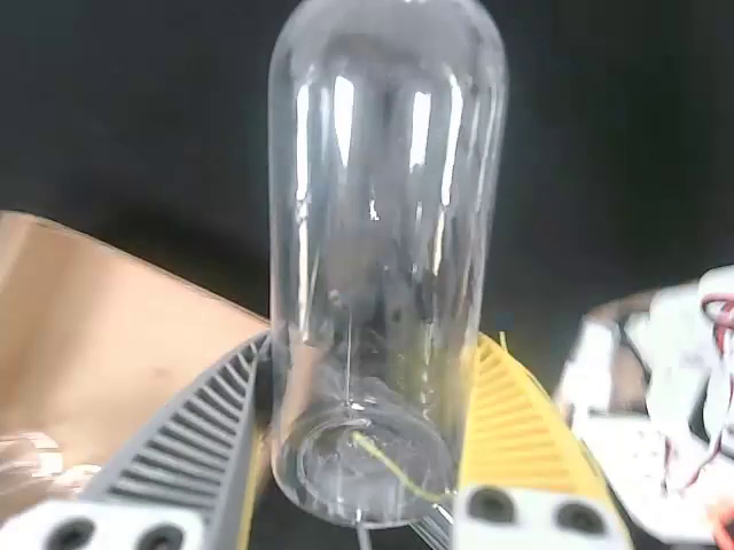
Pixel [100, 52] sits 35cm from the camera.
The distance from pixel [32, 473] to pixel [577, 180] is 35cm.
The direct distance between pixel [196, 163] and pixel [96, 334] works out to 12cm.
The straight-line distance between pixel [100, 52] and pixel [56, 272] is 15cm.
The estimated depth of pixel [148, 79] from the camera is 34cm.
The z-distance from the camera to pixel [577, 180] is 30cm.
The distance between the lens and pixel [56, 272] is 31cm.
Along the camera's viewing axis, pixel [96, 334] is 31cm out.
